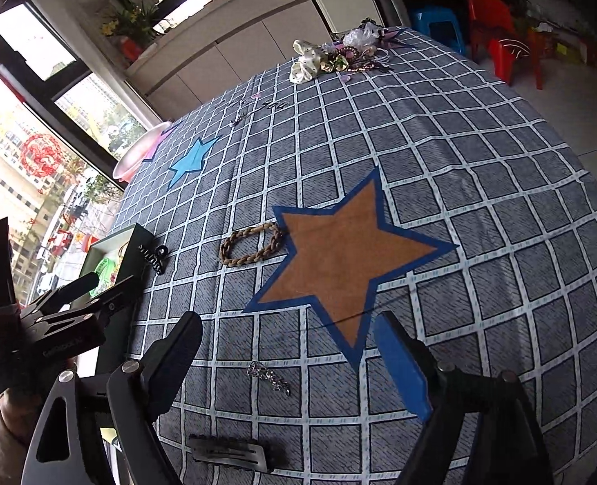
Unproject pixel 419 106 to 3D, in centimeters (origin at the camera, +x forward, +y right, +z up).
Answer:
(23.4, 14.0, 15.6)

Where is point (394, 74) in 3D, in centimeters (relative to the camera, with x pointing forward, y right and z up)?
(28.8, 14.4, 24.5)

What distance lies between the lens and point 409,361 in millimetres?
75

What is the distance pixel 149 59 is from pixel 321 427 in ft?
5.504

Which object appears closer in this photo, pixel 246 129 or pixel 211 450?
pixel 211 450

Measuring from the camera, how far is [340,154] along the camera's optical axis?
0.244m

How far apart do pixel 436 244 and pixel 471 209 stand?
0.143 ft

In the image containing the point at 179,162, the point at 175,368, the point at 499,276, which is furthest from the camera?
the point at 179,162

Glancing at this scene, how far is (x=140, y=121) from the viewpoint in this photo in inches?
48.48

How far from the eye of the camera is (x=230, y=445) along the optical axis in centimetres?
13.8

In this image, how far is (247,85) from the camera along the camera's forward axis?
49.8 centimetres

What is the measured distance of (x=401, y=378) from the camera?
0.256ft

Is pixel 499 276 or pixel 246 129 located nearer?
pixel 499 276

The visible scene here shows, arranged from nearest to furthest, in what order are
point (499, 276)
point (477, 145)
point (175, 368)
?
point (175, 368) < point (499, 276) < point (477, 145)

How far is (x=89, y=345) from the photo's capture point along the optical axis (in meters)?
0.104

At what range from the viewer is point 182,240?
288mm

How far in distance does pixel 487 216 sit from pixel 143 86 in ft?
5.595

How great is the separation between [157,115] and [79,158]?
55.6 cm

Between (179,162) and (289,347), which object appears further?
(179,162)

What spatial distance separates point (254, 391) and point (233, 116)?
0.441m

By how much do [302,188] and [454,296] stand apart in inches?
6.50

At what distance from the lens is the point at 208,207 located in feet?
0.959

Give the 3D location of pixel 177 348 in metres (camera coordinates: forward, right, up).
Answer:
(0.082, -0.046, -0.041)
